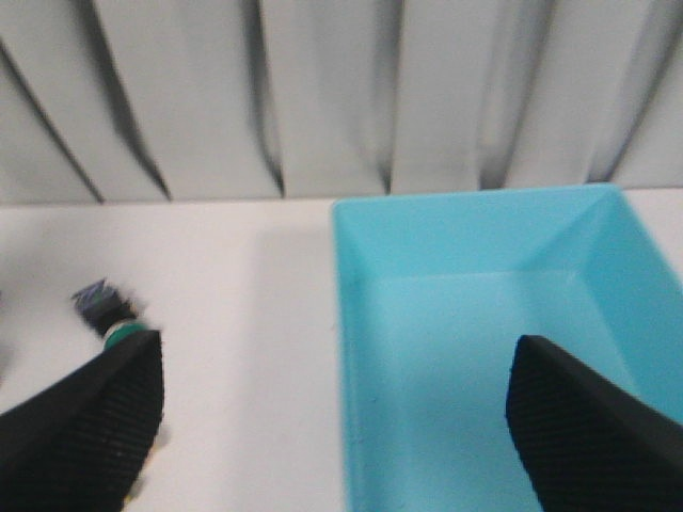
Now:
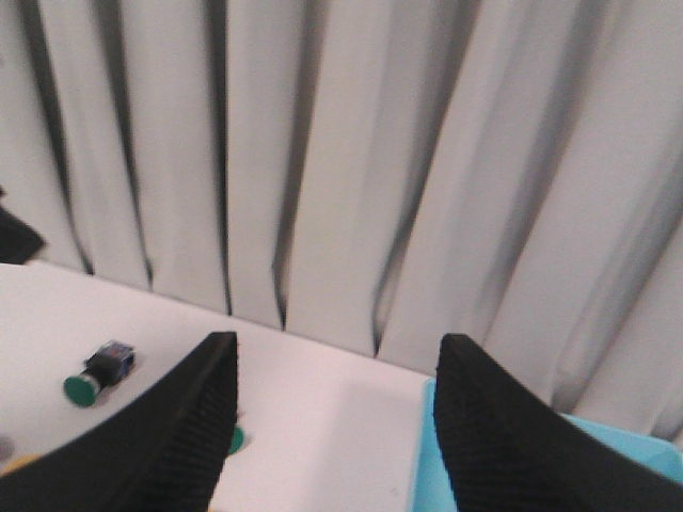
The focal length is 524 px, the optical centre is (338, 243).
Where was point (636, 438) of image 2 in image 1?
[572, 191]
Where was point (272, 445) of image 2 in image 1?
[188, 327]
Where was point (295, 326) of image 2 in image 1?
[181, 192]
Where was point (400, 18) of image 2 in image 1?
out of view
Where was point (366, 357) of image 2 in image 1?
[272, 200]
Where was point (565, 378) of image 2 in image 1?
[487, 151]
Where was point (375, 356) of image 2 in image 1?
[282, 195]
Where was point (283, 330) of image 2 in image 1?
[169, 200]
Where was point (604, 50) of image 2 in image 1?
out of view
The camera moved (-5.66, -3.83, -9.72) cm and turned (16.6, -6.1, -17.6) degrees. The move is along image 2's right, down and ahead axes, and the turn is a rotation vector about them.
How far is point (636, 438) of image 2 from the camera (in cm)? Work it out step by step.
In image 1: (572, 191)
Lens distortion: small
Corrected for the turn = (572, 191) rotated by (-16.6, 6.1, 17.6) degrees = (633, 434)
Disparity in y = 434 - 438 = -4 px, too small to triangulate
Depth by eye ≈ 49.4 cm
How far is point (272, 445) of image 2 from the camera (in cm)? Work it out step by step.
In image 1: (188, 327)
Lens distortion: small
Corrected for the turn = (188, 327) rotated by (-16.6, 6.1, 17.6) degrees = (194, 442)
Disparity in x = 194 - 272 = -78 px
Pixels from centre = 194 - 338 = -144 px
Depth = (focal length · move right - pixels from centre · move ahead) / disparity = (524 · (-5.66) - (-144) · (-9.72)) / (-78) = (-2965.84 - 1399.68) / (-78) = -4365.52 / (-78) = 56.0 cm
